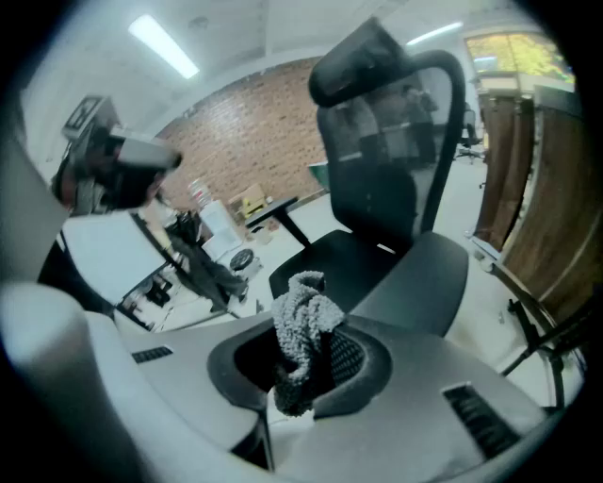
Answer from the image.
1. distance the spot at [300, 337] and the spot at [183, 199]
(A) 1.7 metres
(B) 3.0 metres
(B)
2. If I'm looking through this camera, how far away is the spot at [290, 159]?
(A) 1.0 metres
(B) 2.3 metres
(B)
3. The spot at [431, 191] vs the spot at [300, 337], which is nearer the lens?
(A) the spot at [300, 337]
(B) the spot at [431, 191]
(A)
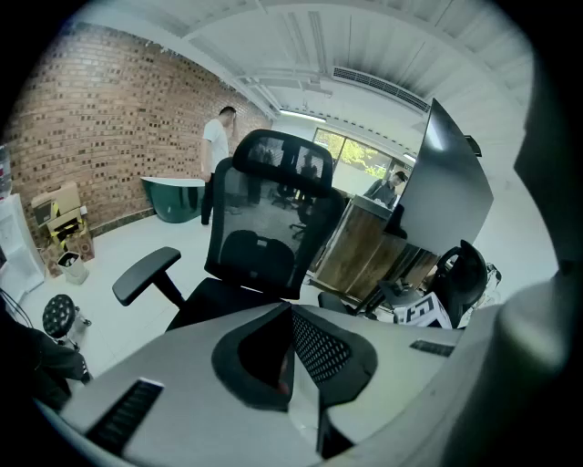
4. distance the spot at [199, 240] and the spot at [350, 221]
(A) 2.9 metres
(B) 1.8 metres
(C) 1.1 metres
(B)
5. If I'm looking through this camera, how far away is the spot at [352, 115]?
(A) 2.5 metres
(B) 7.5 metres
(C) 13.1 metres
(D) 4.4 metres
(A)
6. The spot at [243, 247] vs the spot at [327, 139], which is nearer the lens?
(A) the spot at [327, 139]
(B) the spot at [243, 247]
(B)
